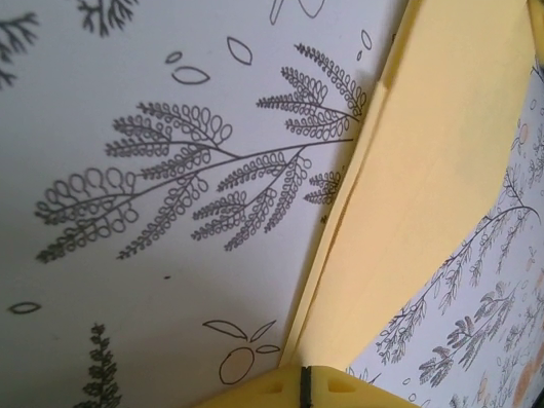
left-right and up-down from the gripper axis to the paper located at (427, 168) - Right by 3.6 centimeters and up by 4.0 centimeters.
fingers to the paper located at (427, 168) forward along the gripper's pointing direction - 4.4 centimeters.
